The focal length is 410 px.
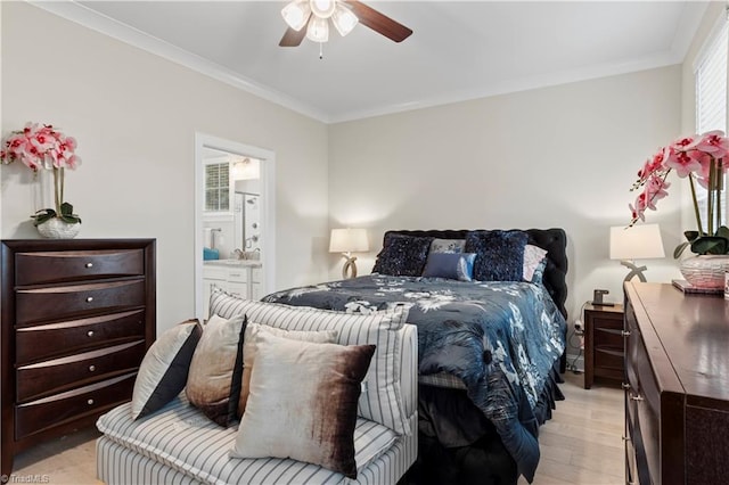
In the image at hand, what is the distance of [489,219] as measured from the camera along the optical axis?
13.2 ft

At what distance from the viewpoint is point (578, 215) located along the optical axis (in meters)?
3.62

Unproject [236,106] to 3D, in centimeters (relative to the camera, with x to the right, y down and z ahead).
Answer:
(-119, -127, 379)

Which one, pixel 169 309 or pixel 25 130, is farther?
pixel 169 309

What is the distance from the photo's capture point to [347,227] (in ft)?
16.1

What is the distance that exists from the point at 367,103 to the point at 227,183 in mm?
2476

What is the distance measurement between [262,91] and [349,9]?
82.1 inches

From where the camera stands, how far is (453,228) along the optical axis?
4230 mm

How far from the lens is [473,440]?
175 cm

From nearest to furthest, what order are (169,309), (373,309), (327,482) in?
(327,482) < (373,309) < (169,309)

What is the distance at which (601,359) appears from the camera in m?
3.12

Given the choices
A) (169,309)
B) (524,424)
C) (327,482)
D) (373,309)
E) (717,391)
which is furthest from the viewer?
(169,309)

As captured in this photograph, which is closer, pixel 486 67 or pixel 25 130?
pixel 25 130

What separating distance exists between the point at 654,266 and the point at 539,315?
4.25ft

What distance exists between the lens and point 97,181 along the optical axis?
8.98 ft

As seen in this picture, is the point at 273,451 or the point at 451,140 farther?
the point at 451,140

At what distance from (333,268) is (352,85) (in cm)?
213

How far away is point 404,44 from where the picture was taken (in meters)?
3.14

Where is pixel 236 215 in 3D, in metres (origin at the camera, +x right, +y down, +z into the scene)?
(-1.79, -0.37, 5.70)

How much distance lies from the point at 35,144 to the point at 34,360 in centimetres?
117

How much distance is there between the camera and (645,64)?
335 centimetres

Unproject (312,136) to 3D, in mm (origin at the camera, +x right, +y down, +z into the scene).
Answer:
(-612, -1257, 4809)

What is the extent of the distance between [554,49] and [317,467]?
11.0ft
